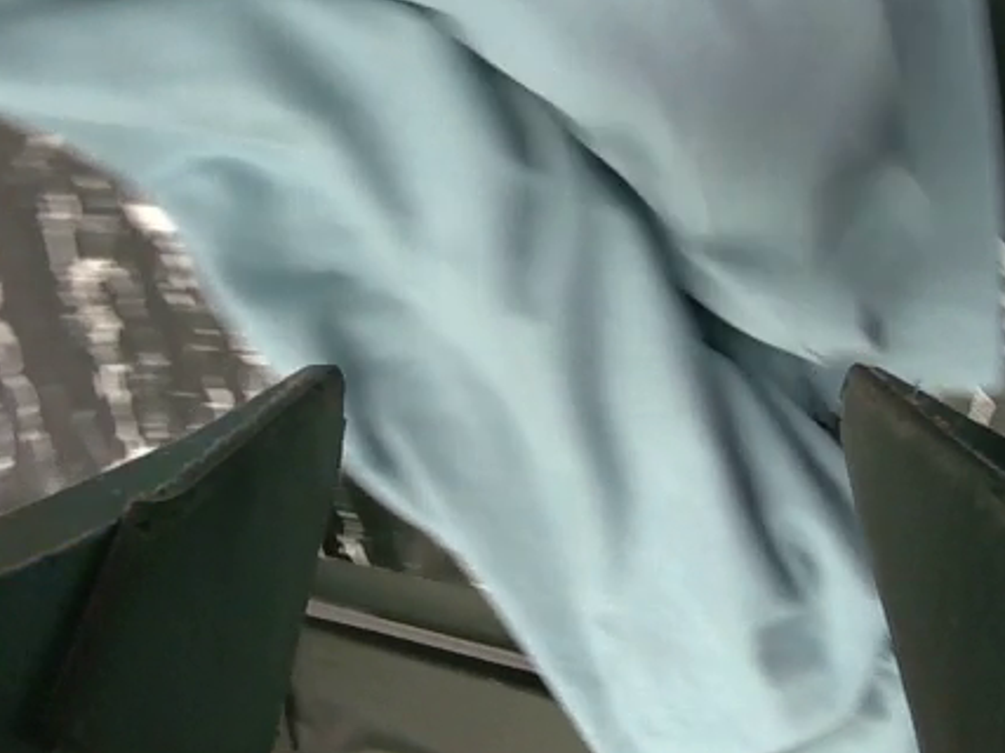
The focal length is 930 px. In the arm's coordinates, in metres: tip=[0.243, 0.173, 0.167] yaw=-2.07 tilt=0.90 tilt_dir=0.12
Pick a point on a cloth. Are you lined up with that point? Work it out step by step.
Cloth: pixel (535, 55)
Spot straight below the gripper: (866, 275)
Offset right in the picture: about -0.075 m
Offset up in the picture: about 0.058 m
Picture right, in the arm's axes = (cos(yaw), sin(yaw)) = (cos(-2.07), sin(-2.07)) = (-0.479, -0.878)
Picture up, in the arm's axes = (-sin(yaw), cos(yaw)) = (0.878, -0.479)
Move = offset right * picture right + offset up * picture up = -0.075 * (-0.479, -0.878) + 0.058 * (0.878, -0.479) = (0.087, 0.038) m
New position = tip + move = (0.243, 0.173) + (0.087, 0.038) = (0.330, 0.211) m
Distance to move = sqrt(0.087^2 + 0.038^2) = 0.095 m
Lined up (within 0.02 m)? 0.095 >= 0.02, so no
